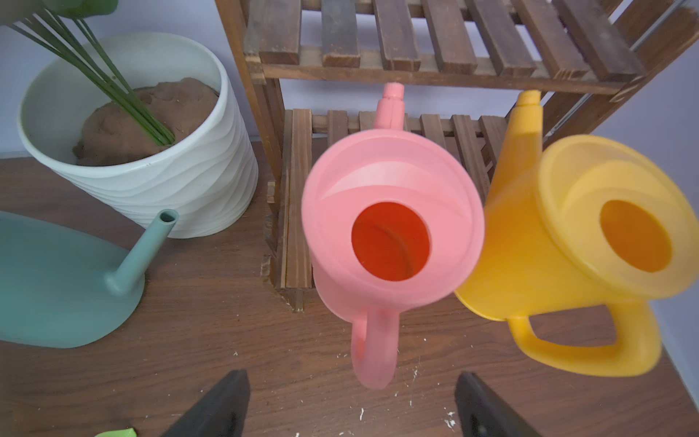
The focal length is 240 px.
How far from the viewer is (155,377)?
0.995 feet

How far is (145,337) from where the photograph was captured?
0.32m

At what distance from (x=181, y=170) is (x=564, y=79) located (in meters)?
0.35

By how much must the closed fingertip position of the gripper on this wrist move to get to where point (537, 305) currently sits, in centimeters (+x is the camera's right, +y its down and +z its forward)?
(12.6, -0.7, 7.0)

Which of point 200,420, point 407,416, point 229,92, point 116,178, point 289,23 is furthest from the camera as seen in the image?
point 407,416

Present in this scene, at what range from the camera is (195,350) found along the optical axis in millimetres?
322

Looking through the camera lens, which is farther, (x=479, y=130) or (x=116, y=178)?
(x=479, y=130)

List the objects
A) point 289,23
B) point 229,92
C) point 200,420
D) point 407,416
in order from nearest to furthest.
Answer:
1. point 200,420
2. point 289,23
3. point 229,92
4. point 407,416

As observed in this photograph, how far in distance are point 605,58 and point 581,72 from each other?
0.03 meters

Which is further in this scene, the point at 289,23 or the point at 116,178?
the point at 116,178

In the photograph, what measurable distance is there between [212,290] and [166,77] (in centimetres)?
27.7

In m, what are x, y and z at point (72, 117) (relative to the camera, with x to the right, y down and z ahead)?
(-0.317, -0.127, 0.281)

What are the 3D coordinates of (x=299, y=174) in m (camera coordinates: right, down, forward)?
(-0.054, -0.061, 0.265)

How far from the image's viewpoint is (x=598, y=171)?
13.0cm

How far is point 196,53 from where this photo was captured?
29.6 cm

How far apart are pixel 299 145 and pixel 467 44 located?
0.18 m

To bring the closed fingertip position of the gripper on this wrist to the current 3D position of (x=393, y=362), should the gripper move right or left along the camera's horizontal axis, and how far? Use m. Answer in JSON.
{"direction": "right", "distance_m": 0.022}

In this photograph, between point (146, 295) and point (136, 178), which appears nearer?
point (136, 178)

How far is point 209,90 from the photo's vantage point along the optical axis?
314 mm

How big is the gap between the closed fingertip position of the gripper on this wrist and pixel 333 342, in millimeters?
276

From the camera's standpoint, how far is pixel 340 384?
1.099ft

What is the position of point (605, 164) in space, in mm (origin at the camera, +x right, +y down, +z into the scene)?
(136, -36, 131)

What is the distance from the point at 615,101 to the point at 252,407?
1.512 feet

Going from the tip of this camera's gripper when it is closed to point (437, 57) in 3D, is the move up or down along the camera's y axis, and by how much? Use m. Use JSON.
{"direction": "up", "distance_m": 0.159}

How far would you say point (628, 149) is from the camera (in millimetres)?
137

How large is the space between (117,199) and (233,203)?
5.14 inches

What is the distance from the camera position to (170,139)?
30.3cm
